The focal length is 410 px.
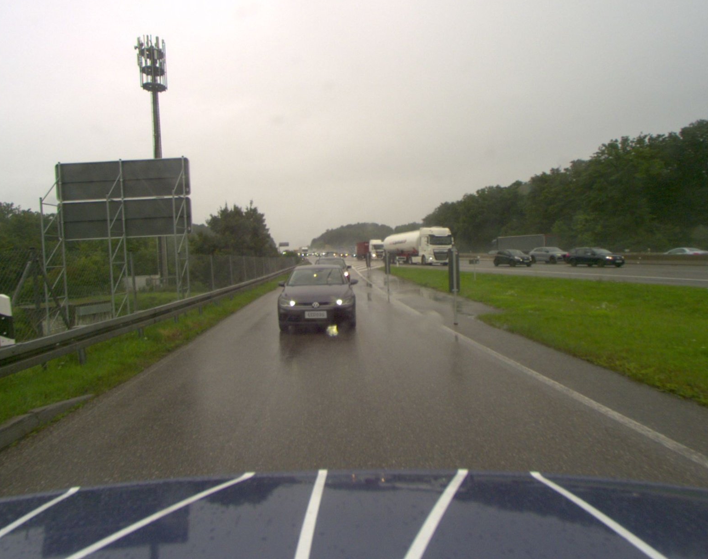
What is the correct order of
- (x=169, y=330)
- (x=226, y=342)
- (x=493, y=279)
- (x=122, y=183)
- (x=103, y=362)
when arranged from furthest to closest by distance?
(x=493, y=279) > (x=122, y=183) > (x=169, y=330) > (x=226, y=342) > (x=103, y=362)

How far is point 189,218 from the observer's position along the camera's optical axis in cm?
1335

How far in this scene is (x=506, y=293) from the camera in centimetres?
1694

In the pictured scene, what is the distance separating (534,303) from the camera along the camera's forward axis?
13.0 m

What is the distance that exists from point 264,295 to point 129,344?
11.3 meters

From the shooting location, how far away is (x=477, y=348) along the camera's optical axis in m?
7.59

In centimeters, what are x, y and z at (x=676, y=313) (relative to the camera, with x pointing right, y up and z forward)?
(826, -84, 1145)

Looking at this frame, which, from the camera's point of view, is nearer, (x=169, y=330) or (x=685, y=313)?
(x=169, y=330)

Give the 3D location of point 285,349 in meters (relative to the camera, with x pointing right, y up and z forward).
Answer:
(-1.35, -1.33, 7.92)

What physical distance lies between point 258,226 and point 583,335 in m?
31.4

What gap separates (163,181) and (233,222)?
22.6 meters

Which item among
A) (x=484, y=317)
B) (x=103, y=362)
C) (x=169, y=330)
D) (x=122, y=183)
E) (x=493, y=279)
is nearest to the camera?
(x=103, y=362)

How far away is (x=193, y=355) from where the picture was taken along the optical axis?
25.1ft

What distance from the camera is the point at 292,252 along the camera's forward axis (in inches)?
2051

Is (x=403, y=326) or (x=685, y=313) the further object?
(x=685, y=313)

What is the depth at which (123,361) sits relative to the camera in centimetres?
669

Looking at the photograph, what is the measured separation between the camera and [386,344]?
26.7ft

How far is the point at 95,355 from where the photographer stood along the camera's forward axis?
650 cm

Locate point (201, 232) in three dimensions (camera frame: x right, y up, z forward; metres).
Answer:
(-13.28, 4.05, 34.44)

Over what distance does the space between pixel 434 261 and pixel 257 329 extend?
113 feet

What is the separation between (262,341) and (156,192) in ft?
25.1

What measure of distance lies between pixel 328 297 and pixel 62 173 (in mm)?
10696

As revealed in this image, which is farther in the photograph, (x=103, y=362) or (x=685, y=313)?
(x=685, y=313)
